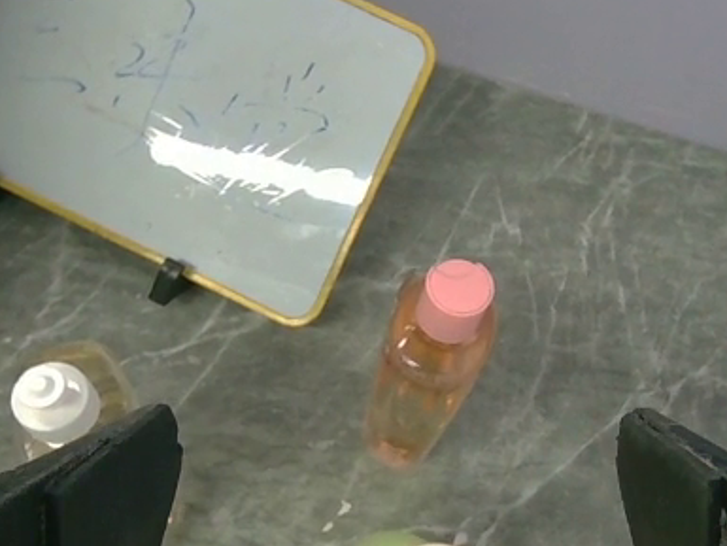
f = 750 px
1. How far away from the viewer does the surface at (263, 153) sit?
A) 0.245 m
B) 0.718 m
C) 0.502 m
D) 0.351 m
C)
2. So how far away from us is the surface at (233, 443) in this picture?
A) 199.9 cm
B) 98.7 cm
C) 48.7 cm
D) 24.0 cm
C)
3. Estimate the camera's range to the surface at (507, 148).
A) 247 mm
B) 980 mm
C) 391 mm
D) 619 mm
D)
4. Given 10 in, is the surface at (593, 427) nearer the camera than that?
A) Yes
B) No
B)
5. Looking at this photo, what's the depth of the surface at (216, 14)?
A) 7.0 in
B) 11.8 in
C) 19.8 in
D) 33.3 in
C)
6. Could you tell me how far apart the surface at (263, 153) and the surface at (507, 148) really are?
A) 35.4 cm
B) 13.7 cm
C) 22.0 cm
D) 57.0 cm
C)
